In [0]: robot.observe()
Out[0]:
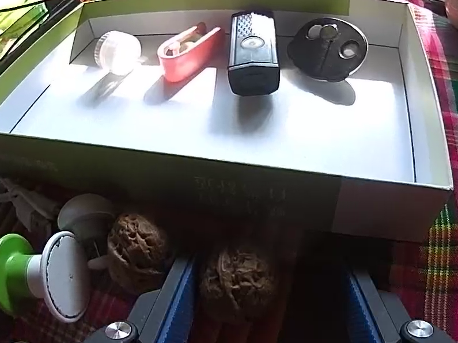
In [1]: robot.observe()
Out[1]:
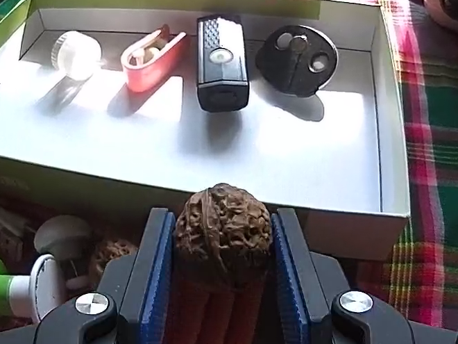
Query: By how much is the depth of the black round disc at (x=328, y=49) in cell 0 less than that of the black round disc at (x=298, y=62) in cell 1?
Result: 1.7 in
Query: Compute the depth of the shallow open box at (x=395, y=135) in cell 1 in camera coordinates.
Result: 7.0 in
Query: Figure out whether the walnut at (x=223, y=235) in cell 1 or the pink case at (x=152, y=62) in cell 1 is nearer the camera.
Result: the walnut
